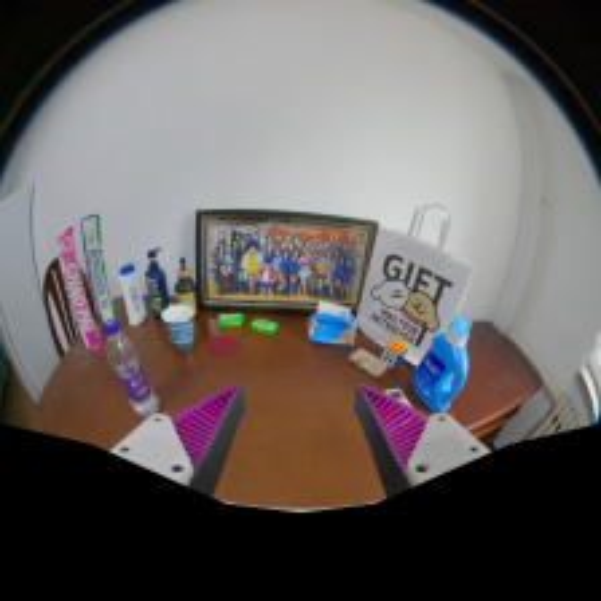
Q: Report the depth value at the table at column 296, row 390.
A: approx. 53.1 centimetres
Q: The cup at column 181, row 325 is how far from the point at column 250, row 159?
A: approx. 55.5 centimetres
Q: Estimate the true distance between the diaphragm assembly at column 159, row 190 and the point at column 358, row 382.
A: not in the image
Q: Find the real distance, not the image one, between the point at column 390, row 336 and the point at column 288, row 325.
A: approx. 32.8 centimetres
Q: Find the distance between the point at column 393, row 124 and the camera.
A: approx. 62.9 centimetres
